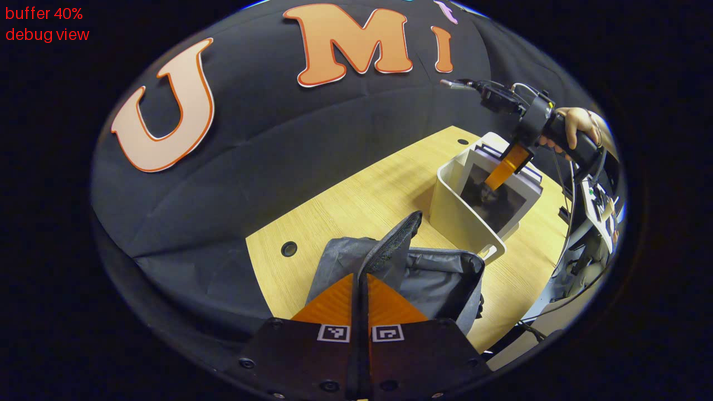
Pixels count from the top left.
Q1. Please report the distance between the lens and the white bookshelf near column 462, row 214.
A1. 0.327 metres

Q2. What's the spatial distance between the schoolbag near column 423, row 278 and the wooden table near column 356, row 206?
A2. 0.322 metres

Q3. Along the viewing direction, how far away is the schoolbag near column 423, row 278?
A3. 0.350 metres

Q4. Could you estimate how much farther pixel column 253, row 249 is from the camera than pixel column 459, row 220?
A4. 0.167 metres

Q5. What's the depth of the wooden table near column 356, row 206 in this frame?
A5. 0.568 metres

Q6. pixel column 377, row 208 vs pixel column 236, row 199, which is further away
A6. pixel column 377, row 208

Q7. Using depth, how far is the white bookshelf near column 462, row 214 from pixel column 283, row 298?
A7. 0.498 metres

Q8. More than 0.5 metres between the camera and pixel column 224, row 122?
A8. no

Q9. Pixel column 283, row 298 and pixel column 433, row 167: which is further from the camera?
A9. pixel column 433, row 167

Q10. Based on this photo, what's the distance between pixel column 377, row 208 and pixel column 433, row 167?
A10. 0.305 metres

